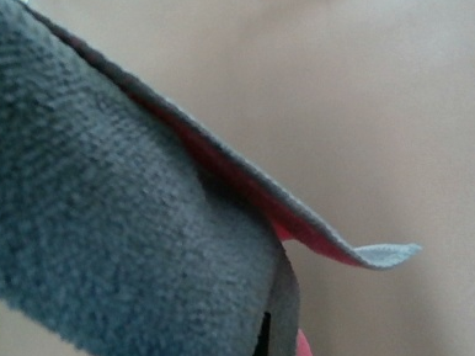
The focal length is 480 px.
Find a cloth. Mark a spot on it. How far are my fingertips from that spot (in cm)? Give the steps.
Where the fingertips would meet: at (248, 341), depth ≈ 16.4 cm
Cloth: at (69, 216), depth ≈ 9.1 cm
Forward = object depth − fingertip depth = 9.1 − 16.4 = -7.3 cm
Right of the fingertips ≈ -2.9 cm
Down from the fingertips ≈ -5.1 cm
Straight-line distance = √(forward² + right² + down²) = √((-7.3)² + (-2.9)² + (-5.1)²) = 9.4 cm
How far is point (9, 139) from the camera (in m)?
0.086
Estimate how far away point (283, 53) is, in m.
0.640
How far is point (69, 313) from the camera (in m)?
0.088
